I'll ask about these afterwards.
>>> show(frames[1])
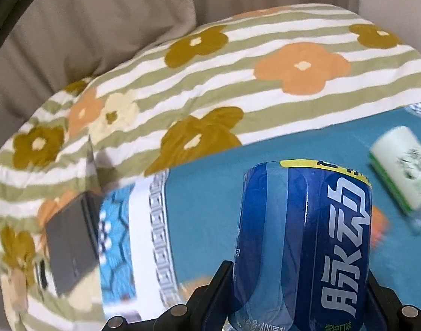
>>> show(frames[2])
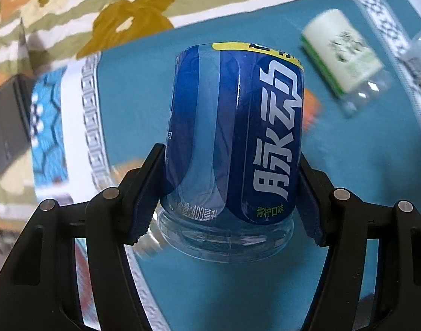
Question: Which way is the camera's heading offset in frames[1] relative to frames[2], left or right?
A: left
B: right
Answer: A: left

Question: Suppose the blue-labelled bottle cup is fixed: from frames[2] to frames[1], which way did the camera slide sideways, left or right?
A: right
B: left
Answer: B: left

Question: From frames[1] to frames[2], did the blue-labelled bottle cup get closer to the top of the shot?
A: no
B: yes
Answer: B: yes

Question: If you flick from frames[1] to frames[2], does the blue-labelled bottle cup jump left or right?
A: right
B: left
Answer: B: left

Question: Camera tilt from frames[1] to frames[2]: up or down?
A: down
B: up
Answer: A: down

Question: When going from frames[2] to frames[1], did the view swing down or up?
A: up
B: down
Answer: A: up

